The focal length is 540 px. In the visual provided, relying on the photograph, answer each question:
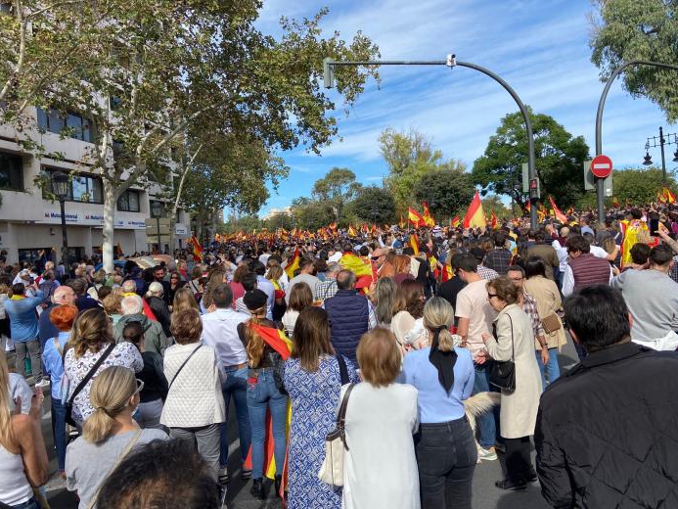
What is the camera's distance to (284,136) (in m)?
17.2

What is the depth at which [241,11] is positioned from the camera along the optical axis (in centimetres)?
1557

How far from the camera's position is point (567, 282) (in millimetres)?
6775

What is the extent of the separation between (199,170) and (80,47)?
26783 millimetres

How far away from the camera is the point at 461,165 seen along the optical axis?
58.0m

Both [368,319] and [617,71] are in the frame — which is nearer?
[368,319]

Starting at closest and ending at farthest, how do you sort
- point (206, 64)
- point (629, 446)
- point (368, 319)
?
point (629, 446), point (368, 319), point (206, 64)

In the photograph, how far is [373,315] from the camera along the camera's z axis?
5.50m

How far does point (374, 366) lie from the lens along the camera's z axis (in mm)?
2994

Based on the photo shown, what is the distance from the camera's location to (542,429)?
2055 mm

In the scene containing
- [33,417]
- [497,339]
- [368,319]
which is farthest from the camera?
[368,319]

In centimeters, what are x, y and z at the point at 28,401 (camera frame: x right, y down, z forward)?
(-191, 91, 337)

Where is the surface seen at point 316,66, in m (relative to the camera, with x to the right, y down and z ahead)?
(-0.66, -5.58, 15.96)

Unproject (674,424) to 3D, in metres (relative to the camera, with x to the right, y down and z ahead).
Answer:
(1.21, 0.61, 1.91)

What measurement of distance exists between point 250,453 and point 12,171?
84.3ft

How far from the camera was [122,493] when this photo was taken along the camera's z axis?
1.31 metres

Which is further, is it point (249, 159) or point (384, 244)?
point (249, 159)

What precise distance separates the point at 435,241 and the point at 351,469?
13487 mm

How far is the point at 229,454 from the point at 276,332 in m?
1.83

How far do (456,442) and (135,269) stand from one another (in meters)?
9.45

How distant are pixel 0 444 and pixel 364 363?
5.98 feet

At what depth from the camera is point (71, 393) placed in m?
3.96

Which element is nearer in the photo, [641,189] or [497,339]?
[497,339]
